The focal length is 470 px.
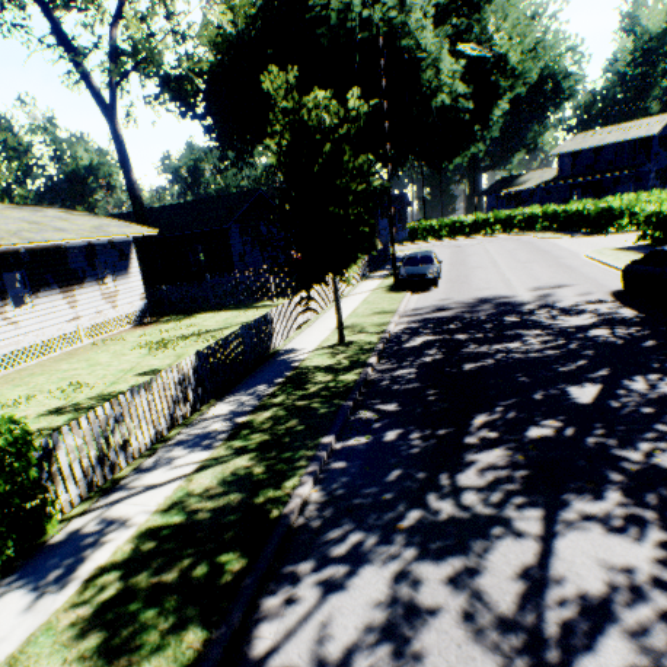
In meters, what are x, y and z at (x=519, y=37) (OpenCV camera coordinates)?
(12.43, -19.93, 35.33)

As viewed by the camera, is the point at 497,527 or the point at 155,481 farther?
the point at 155,481

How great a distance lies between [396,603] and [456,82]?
3717 centimetres

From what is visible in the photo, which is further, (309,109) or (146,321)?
(146,321)

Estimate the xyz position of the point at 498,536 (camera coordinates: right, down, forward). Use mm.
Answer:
(1893, 2374, 5367)

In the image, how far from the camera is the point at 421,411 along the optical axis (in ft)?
30.0

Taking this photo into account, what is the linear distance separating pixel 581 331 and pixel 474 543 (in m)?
9.77

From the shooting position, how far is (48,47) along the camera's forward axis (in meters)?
30.3

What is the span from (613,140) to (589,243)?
3412 centimetres

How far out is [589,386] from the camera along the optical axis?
31.0ft

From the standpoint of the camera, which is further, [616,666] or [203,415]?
[203,415]

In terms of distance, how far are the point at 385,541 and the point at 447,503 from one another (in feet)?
3.66

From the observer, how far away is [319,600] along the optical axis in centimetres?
461

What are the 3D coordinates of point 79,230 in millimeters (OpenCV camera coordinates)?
(-11232, -4435, 20119)

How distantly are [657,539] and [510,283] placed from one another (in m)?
18.2

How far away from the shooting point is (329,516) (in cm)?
604

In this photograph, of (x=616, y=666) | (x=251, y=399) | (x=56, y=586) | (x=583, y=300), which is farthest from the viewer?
(x=583, y=300)

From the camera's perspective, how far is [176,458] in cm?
794

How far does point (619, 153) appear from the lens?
210ft

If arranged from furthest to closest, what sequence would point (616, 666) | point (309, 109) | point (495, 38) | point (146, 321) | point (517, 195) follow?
point (517, 195)
point (495, 38)
point (146, 321)
point (309, 109)
point (616, 666)

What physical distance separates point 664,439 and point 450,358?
17.8ft

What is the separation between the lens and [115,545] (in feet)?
18.4

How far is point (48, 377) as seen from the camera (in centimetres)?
1514
